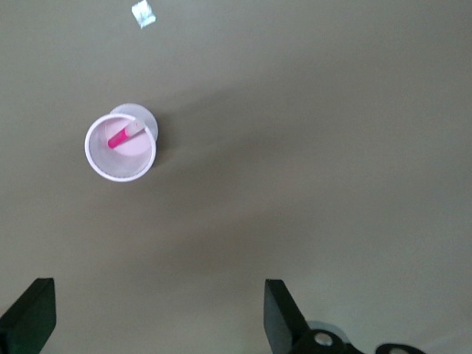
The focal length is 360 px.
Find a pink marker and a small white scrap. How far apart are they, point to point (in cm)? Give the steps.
Pink marker: at (125, 136), depth ≈ 51.5 cm
Small white scrap: at (144, 14), depth ≈ 48.1 cm
Gap in the image plane ≈ 16.8 cm
Depth gap = 51.5 − 48.1 = 3.4 cm
Straight-line distance = √(gap in the image plane² + depth gap²) = √(16.8² + 3.4²) = 17.1 cm
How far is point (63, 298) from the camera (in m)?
0.636
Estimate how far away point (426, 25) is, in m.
0.483
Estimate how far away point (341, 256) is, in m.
0.603
